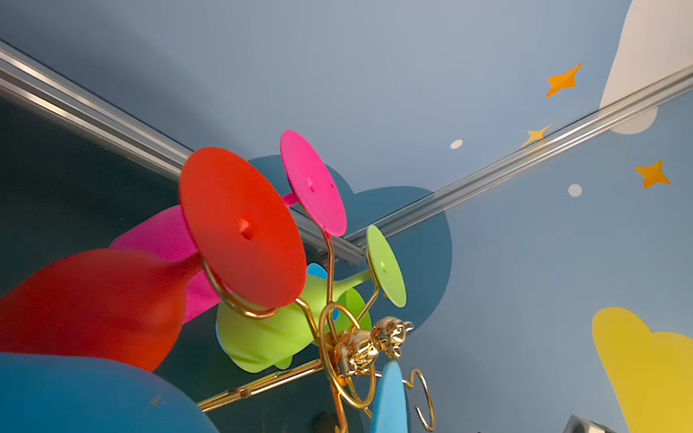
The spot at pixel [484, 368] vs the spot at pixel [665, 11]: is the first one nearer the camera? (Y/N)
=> N
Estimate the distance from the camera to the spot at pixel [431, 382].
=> 81.3 cm
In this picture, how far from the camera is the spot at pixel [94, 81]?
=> 45.6 cm
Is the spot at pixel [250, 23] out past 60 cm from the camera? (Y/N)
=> N
